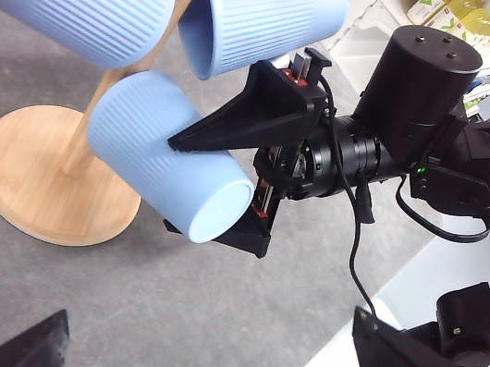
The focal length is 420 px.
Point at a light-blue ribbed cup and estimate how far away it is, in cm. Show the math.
Location: (201, 191)
Edge pixels: (108, 91), (236, 220)
Apparent size = √((236 − 108)² + (220 − 91)²) = 182 px
Real size ≈ 11.8 cm
Distance from the camera = focal length × real size / apparent size = 420 × 11.8 / 182 = 27.2 cm
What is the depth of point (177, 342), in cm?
39.0
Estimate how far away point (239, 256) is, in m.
0.484
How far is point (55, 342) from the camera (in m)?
0.112
